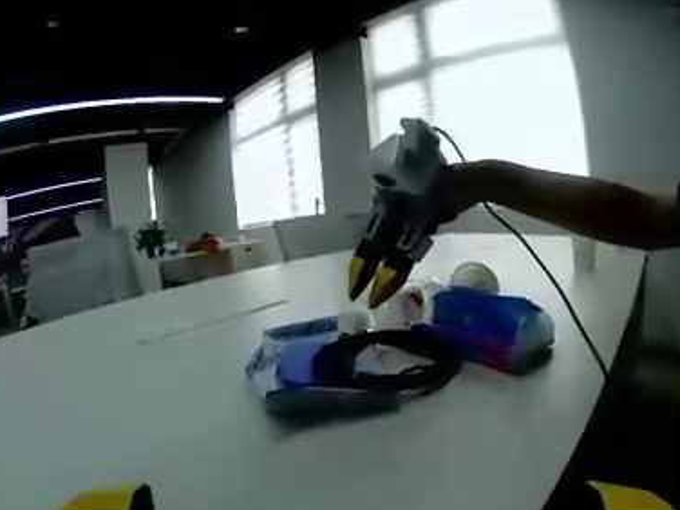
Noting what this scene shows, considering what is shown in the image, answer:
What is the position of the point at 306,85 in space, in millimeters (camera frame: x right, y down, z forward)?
(-382, -1793, 3769)

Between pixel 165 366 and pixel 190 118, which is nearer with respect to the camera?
pixel 165 366

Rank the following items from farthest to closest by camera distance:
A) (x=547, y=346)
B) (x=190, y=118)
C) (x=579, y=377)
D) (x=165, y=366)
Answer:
(x=190, y=118), (x=165, y=366), (x=547, y=346), (x=579, y=377)

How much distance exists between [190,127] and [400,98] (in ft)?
13.458

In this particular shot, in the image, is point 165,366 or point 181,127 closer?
point 165,366

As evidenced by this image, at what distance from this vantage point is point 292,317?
60.0cm

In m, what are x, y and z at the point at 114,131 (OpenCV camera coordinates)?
(-3.363, -1.937, 4.792)

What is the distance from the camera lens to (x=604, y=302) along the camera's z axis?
480 millimetres

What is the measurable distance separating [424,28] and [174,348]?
3080 mm

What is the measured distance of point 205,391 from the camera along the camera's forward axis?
34.9 cm

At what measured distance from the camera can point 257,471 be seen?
214mm

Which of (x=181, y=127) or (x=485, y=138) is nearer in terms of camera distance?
(x=485, y=138)

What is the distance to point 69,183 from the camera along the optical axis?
5070mm

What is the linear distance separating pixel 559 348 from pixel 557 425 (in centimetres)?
15.4

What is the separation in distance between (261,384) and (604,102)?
96.64 inches

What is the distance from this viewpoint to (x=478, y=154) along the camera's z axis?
2.543m

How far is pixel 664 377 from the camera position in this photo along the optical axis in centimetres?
153.3

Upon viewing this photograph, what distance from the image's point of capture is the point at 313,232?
6.384 ft

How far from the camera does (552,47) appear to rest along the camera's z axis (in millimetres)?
1983

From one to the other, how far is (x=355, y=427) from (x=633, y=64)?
2550 millimetres

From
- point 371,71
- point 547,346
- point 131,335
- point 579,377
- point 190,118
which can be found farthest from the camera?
point 190,118

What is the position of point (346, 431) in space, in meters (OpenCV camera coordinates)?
(0.003, 0.126, 0.256)

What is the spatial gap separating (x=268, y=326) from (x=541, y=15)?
2693mm
